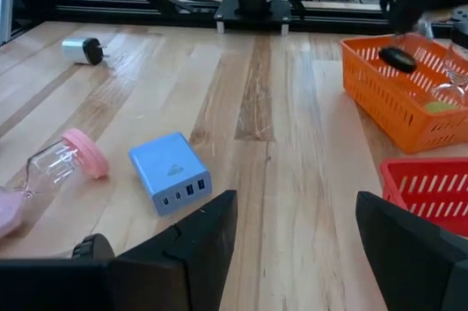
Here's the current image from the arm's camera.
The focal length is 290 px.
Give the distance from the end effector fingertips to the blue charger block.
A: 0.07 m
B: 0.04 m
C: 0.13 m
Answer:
C: 0.13 m
